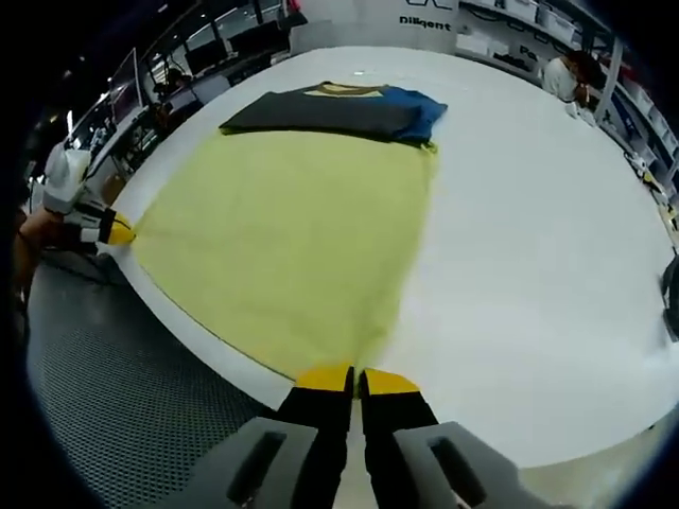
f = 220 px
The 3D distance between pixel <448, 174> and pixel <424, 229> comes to 7.5 cm.
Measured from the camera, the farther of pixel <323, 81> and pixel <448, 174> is pixel <323, 81>.
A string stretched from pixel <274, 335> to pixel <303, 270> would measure 4.9 cm.
